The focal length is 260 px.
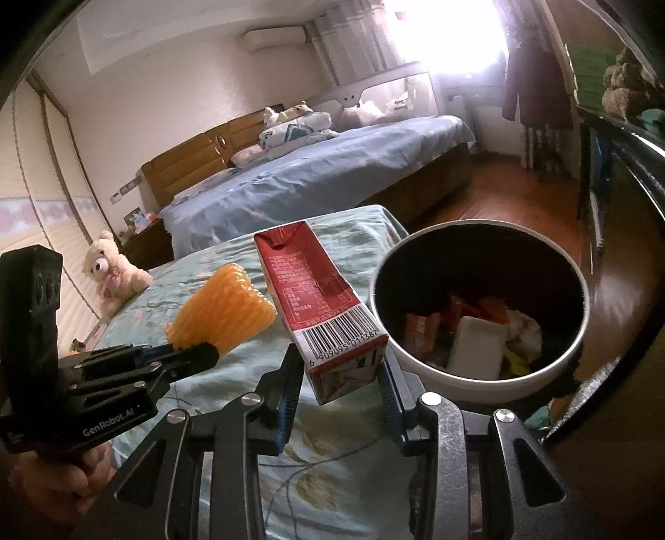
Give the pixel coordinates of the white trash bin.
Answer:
(561, 366)

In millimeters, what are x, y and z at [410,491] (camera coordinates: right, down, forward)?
(47, 133, 121)

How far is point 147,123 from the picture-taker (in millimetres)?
1663

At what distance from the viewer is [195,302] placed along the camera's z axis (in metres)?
0.157

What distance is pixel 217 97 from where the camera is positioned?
6.671 ft

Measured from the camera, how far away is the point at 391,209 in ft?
3.603

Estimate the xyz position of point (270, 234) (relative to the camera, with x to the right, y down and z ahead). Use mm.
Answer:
(-35, -26, 129)

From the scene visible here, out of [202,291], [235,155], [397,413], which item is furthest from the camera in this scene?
[235,155]

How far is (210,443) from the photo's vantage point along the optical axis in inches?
2.45

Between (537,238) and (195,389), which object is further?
(195,389)

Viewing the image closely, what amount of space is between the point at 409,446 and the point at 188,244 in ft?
2.450

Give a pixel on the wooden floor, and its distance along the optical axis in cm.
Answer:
[478, 195], 142.4 cm

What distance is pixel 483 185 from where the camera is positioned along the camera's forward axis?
1.526m

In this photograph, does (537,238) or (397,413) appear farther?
(537,238)

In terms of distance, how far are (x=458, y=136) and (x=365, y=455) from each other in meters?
1.704

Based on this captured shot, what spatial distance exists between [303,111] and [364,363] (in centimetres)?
213.6

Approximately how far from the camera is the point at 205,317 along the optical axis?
6.06 inches

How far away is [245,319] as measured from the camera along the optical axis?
160 millimetres

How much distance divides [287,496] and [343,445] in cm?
5.6

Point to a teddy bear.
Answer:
(110, 270)
